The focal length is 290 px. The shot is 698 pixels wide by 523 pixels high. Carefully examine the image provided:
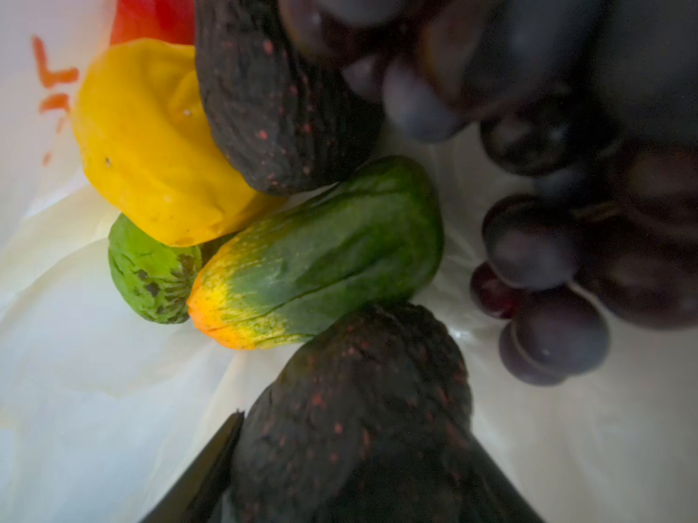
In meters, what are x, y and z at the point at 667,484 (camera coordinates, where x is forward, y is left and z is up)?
(0.089, -0.093, -0.061)

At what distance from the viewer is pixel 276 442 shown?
0.065m

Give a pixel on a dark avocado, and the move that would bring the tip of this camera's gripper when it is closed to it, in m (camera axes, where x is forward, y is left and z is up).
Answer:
(360, 408), offset (-0.032, -0.007, 0.021)

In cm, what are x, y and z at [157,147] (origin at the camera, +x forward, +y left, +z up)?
(8.8, 5.9, 3.3)

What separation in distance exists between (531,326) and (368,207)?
4.8cm

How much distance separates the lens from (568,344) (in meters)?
0.063

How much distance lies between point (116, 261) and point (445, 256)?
149 millimetres

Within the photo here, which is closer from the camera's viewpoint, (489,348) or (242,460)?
(242,460)

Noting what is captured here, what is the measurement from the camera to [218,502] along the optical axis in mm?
67

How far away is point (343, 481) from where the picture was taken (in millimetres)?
56

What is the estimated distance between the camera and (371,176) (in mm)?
84

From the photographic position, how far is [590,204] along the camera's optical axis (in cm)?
5.6

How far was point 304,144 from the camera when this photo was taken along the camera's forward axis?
70 mm

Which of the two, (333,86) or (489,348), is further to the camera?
(489,348)

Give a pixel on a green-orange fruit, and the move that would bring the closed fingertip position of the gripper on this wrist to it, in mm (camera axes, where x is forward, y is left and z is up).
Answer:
[319,266], offset (-5, 5, 49)

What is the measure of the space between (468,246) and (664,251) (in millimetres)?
55

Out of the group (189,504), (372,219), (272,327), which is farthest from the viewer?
(272,327)

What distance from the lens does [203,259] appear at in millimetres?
136

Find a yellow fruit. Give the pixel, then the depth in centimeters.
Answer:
(146, 149), 8.8 centimeters
